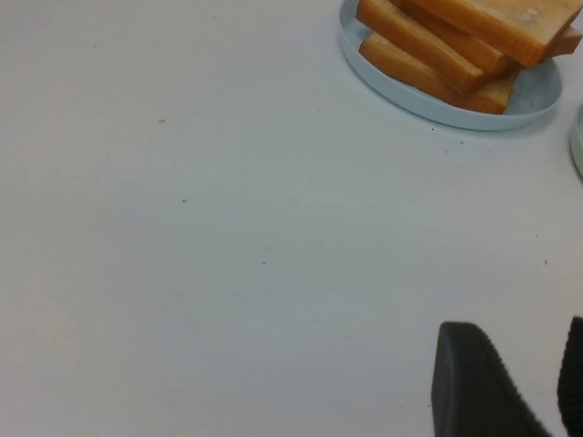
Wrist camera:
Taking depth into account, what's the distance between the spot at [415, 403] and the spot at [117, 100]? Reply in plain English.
The spot at [415, 403] and the spot at [117, 100] sit about 0.240 meters from each other.
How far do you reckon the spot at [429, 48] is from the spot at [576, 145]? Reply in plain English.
The direct distance between the spot at [429, 48] and the spot at [576, 145] works out to 0.125 meters.
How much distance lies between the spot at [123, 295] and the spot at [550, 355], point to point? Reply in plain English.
The 3D distance between the spot at [123, 295] and the spot at [550, 355] comes to 0.206 meters.
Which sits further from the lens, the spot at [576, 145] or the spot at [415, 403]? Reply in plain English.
Comparing the spot at [415, 403] with the spot at [576, 145], the object at greater depth is the spot at [576, 145].
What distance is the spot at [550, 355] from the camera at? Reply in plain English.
Along the camera's viewing axis, the spot at [550, 355] is 0.267 meters out.
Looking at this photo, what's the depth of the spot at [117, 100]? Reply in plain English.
The z-distance from the camera to the spot at [117, 100] is 0.335 meters.
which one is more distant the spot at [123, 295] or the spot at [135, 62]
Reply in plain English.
In terms of distance to the camera, between the spot at [123, 295] and the spot at [135, 62] the larger belongs to the spot at [135, 62].
